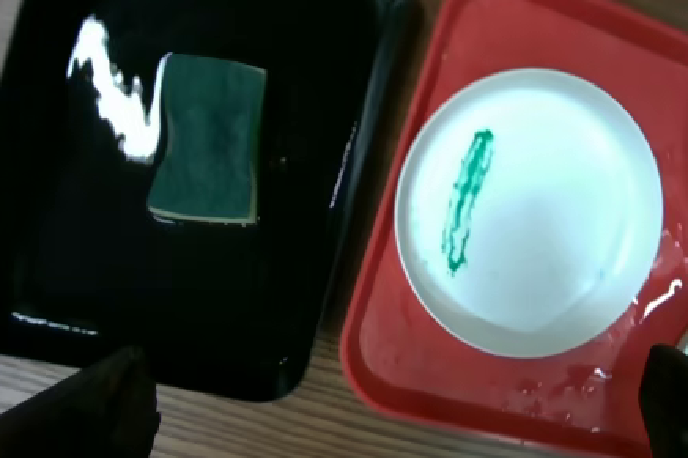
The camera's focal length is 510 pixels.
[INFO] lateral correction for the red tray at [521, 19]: right
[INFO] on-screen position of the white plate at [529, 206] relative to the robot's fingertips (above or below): above
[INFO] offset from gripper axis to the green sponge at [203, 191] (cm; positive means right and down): (-11.3, 5.7)
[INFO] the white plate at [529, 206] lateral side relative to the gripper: right
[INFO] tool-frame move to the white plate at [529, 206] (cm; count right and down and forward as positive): (8.8, 8.8, 23.6)
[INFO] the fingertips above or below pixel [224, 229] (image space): below
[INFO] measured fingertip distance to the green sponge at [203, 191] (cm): 23.3
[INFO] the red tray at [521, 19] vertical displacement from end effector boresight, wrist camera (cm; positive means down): -2.6
